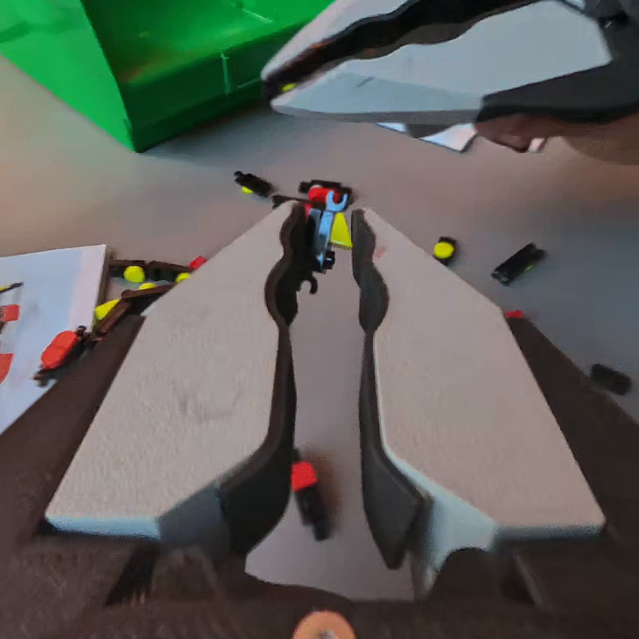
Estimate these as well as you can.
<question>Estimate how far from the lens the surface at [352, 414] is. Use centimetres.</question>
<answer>20.8 cm.</answer>
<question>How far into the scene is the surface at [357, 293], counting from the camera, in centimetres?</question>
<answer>24.5 cm.</answer>
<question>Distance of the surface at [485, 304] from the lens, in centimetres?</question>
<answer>9.8 cm.</answer>
